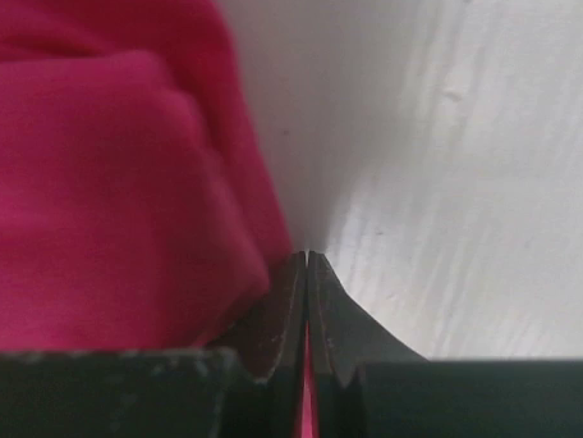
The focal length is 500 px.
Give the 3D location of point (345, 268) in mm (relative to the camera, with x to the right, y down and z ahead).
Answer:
(17, 15, 157)

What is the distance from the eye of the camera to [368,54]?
0.110 m

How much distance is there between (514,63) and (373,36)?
0.032 meters

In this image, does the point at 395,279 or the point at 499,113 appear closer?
the point at 499,113

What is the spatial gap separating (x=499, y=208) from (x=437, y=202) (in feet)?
0.056

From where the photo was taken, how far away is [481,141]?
0.122 meters

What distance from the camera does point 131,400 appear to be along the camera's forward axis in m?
0.032

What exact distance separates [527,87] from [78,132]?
0.324ft

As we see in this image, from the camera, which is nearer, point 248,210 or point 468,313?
point 248,210

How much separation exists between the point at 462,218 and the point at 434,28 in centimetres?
5.6

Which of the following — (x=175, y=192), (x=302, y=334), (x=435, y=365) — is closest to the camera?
(x=435, y=365)

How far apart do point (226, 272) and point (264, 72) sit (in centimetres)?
5.0

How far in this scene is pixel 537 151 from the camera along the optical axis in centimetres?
12.3

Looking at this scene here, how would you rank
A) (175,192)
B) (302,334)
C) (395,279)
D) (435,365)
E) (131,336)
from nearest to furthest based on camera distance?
(435,365)
(302,334)
(175,192)
(131,336)
(395,279)

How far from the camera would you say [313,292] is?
0.364 feet

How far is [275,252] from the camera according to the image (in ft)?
0.462

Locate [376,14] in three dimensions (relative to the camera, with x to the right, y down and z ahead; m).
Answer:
(0.018, -0.043, 0.104)

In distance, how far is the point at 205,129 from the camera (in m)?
0.110

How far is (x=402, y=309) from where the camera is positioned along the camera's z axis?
168mm

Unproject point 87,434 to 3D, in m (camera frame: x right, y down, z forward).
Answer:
(-0.013, 0.013, 0.031)

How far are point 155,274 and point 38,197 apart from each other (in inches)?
1.24

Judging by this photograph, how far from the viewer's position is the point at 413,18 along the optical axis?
10.4 centimetres

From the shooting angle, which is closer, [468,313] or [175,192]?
[175,192]
